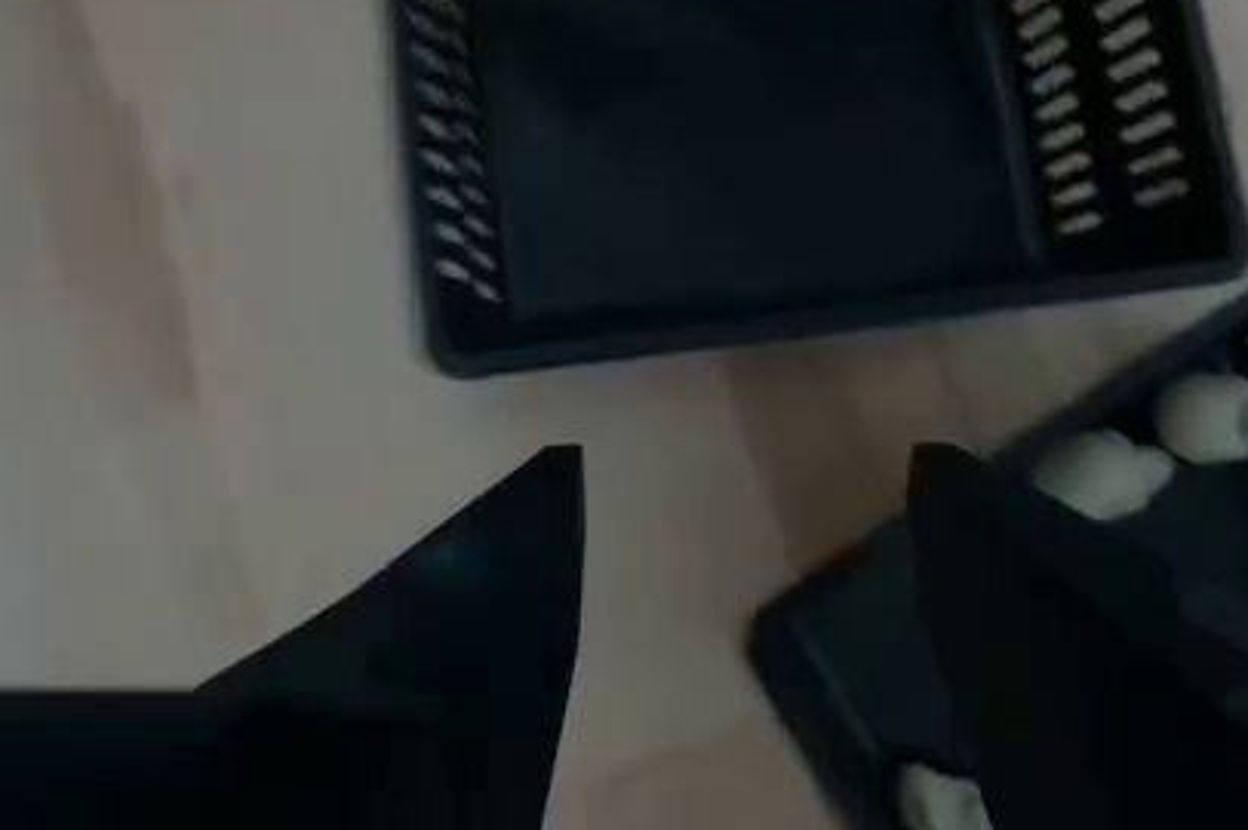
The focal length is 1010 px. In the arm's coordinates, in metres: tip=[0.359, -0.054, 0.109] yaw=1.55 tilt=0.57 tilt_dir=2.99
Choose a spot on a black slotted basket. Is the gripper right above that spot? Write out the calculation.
Black slotted basket: pixel (809, 84)
Spot straight below the gripper: (648, 502)
Gap right in the image ≈ 0.038 m
Gap up in the image ≈ 0.099 m
Image right, in the arm's axes = (cos(yaw), sin(yaw)) = (cos(1.55), sin(1.55)) = (0.021, 1.000)
Image up, in the arm's axes = (-sin(yaw), cos(yaw)) = (-1.000, 0.021)
Move = gap right × image right + gap up × image up = 0.038 × (0.021, 1.000) + 0.099 × (-1.000, 0.021) = (-0.098, 0.040) m
Goal = tip + move = (0.359, -0.054) + (-0.098, 0.040) = (0.261, -0.014) m
Length of the move = √((-0.098)² + 0.040²) = 0.106 m
Lined up (within 0.02 m)? 0.106 ≥ 0.02, so no
